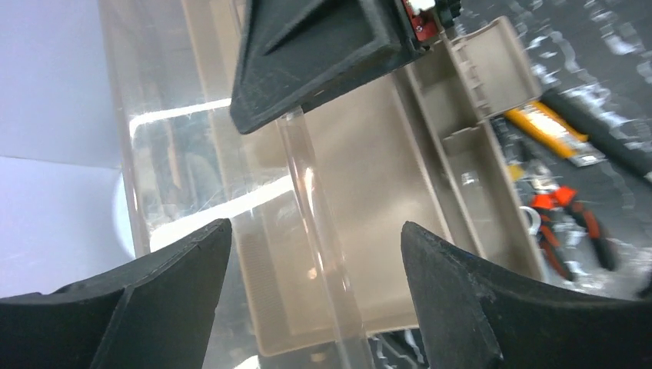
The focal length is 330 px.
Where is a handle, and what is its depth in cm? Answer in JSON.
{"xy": [585, 218], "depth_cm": 35.7}
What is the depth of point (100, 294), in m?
0.07
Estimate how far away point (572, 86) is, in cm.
37.1
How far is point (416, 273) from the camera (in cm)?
12.6
